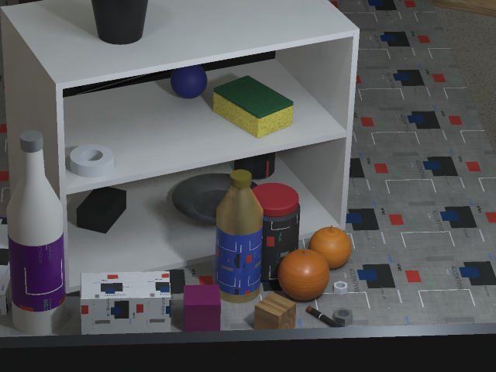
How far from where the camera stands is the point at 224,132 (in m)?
2.459

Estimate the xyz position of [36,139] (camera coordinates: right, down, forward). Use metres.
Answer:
(-0.280, -0.061, 2.184)

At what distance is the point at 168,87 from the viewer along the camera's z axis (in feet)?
8.445

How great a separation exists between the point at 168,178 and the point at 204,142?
24.5cm

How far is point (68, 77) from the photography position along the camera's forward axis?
7.342 ft

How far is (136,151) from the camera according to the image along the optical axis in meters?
2.405

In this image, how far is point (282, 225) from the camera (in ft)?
7.840

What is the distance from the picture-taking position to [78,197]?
2.610 metres

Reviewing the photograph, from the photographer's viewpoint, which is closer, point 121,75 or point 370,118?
point 121,75

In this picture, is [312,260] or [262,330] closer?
[262,330]

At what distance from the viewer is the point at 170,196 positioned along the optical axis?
103.13 inches

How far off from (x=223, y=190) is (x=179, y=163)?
0.261m

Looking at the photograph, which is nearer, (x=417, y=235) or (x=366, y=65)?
(x=417, y=235)

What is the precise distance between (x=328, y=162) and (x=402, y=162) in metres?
0.234

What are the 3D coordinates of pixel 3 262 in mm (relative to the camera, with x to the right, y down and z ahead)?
(-355, 111, 2403)

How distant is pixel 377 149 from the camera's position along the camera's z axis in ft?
9.121

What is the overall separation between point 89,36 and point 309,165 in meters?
0.464
